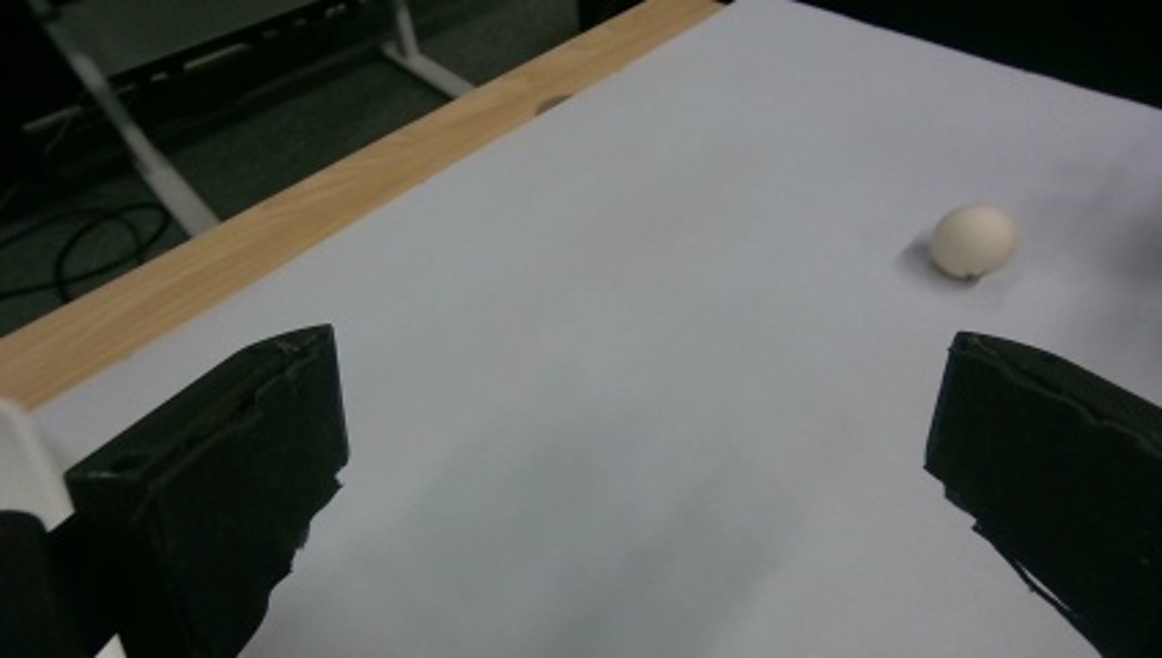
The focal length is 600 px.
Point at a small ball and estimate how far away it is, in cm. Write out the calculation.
Position in the image: (974, 237)
Edge pixels: (974, 206), (974, 278)
Size in the image = 278 − 206 = 72 px
Real size ≈ 3.7 cm
Depth = focal length × real size / size in the image = 600 × 3.7 / 72 = 30.8 cm
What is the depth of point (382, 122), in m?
1.638
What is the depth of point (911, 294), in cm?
32.6
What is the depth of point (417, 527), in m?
0.252
